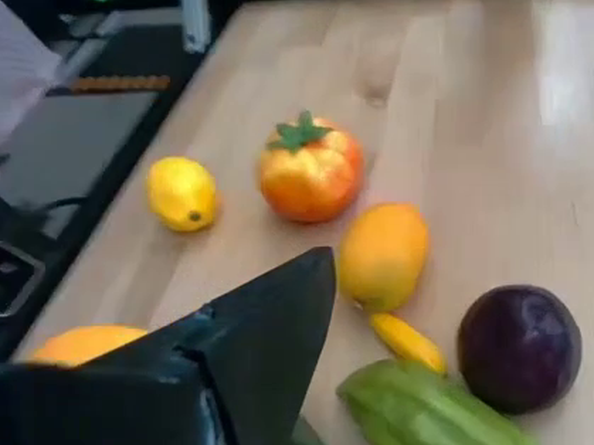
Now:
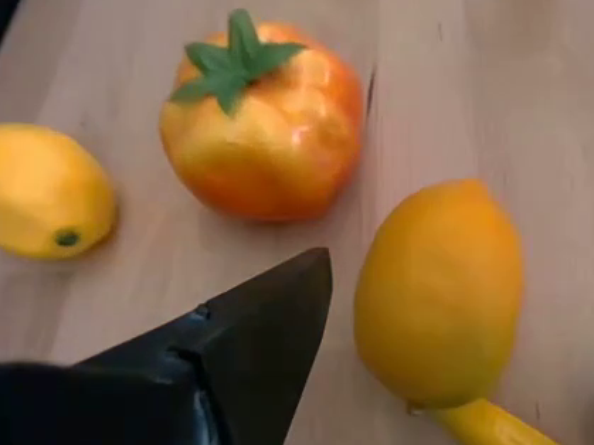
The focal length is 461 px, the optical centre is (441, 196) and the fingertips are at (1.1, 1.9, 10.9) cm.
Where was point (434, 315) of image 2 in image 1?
[371, 262]
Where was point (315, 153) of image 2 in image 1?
[331, 183]
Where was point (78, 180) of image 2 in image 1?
[205, 189]
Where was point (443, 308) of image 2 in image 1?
[375, 259]
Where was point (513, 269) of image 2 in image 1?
[419, 250]
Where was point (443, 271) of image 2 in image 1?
[379, 242]
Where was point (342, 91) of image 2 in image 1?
[351, 153]
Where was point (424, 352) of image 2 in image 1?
[362, 277]
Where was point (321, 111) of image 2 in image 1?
[338, 162]
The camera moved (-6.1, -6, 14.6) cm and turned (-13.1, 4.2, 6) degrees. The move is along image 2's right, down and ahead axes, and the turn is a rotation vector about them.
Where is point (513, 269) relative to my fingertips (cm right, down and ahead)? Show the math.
Match in image 1: (419, 250)
Lens distortion: small
With the camera's turn undone = (419, 250) rotated by (13.1, -4.2, -6) degrees = (385, 148)
Parallax in x = 385 - 513 = -128 px
Pixels from centre = 385 - 441 = -56 px
Depth = (focal length * move right - pixels from centre * move ahead) / parallax = (461 * (-6.1) - (-56) * 14.6) / (-128) = (-2812.1 - (-817.6)) / (-128) = -1994.5 / (-128) = 15.6 cm
Right of the camera = (x - centre x) * depth / focal length = (513 - 441) * 15.6 / 461 = 2.4 cm
Down from the camera = (y - centre y) * depth / focal length = (269 - 196) * 15.6 / 461 = 2.5 cm
Offset = (right, down, depth) - fingertips = (2.4, 2.5, 15.6) - (1.1, 1.9, 10.9) = (1.3, 0.6, 4.7) cm
Between the fingers? no
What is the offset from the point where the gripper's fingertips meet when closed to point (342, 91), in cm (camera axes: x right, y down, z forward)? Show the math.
Match in image 1: (351, 153)
Lens distortion: small
With the camera's turn undone = (351, 153) rotated by (13.1, -4.2, -6) degrees = (300, 53)
Parallax in x = 300 - 342 = -42 px
Pixels from centre = 300 - 441 = -141 px
Depth = (focal length * move right - pixels from centre * move ahead) / parallax = (461 * (-6.1) - (-141) * 14.6) / (-42) = (-2812.1 - (-2058.6)) / (-42) = -753.5 / (-42) = 17.9 cm
Right of the camera = (x - centre x) * depth / focal length = (342 - 441) * 17.9 / 461 = -3.8 cm
Down from the camera = (y - centre y) * depth / focal length = (91 - 196) * 17.9 / 461 = -4.1 cm
Offset = (right, down, depth) - fingertips = (-3.8, -4.1, 17.9) - (1.1, 1.9, 10.9) = (-4.9, -6.0, 7.0) cm
Between the fingers? no
